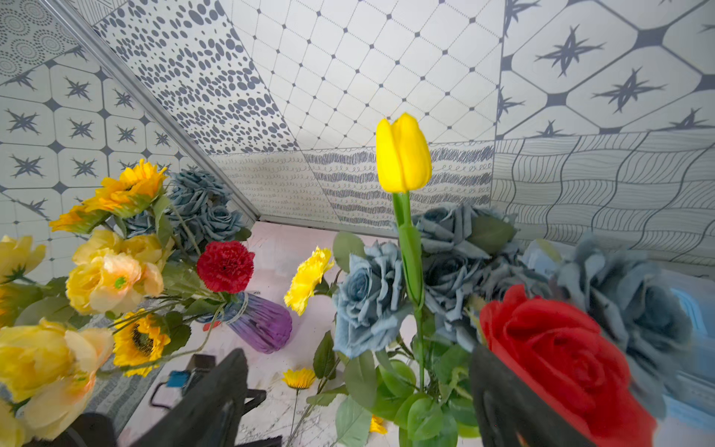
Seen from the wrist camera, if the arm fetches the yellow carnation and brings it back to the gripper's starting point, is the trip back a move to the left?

No

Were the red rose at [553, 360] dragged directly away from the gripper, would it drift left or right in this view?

Right

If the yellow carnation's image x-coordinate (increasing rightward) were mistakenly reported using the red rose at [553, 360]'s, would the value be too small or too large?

Too large

